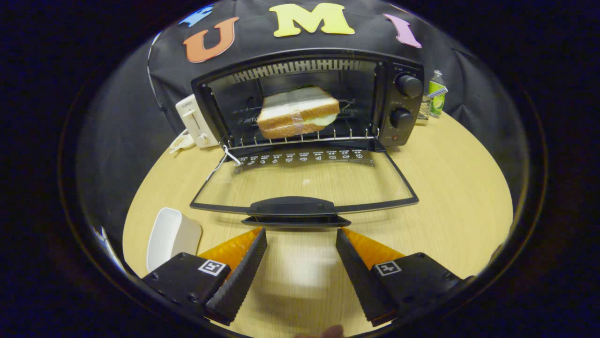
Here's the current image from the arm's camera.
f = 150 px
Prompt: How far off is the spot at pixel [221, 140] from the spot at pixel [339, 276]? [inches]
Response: Approximately 10.7 inches

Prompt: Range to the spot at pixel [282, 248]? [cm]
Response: Approximately 14.9 centimetres

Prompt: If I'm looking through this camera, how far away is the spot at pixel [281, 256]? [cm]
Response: Approximately 14.1 centimetres

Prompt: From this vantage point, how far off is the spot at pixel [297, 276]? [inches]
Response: Approximately 4.8 inches

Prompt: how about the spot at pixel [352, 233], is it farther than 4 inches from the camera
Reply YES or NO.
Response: YES

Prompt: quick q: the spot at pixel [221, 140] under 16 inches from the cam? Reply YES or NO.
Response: YES

